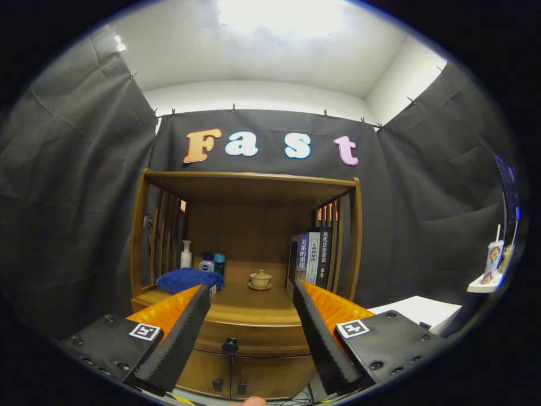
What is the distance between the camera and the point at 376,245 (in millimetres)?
1300

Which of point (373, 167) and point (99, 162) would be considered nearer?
point (99, 162)

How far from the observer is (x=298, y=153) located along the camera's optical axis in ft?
4.901

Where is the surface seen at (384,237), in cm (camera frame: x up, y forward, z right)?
(-31.2, 132.1, 97.2)

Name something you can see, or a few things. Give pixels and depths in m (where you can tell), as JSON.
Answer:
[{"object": "wooden cabinet", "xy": [247, 237], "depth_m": 0.800}, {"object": "countertop", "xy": [252, 304], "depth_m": 0.504}, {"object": "white table", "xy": [418, 309]}, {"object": "folded blue cloth", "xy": [187, 279], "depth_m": 0.520}, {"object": "dark round knob", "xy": [230, 344], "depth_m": 0.320}, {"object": "straw", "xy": [498, 232]}]

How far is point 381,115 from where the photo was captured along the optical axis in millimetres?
1925

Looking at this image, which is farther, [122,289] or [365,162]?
[365,162]

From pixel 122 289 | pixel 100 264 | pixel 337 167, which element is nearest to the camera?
pixel 100 264

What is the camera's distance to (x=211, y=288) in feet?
1.730

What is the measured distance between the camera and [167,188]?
58.9cm

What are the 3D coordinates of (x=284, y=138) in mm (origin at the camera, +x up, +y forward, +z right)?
(640, 1525, 135)

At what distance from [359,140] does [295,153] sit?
2.449ft

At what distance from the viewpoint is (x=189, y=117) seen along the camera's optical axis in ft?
5.090

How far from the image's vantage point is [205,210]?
2.690 feet

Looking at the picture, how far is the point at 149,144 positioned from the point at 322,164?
151.7cm

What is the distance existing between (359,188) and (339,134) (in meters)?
1.393

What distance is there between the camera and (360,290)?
3.949 ft

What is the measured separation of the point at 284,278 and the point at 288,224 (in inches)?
10.95
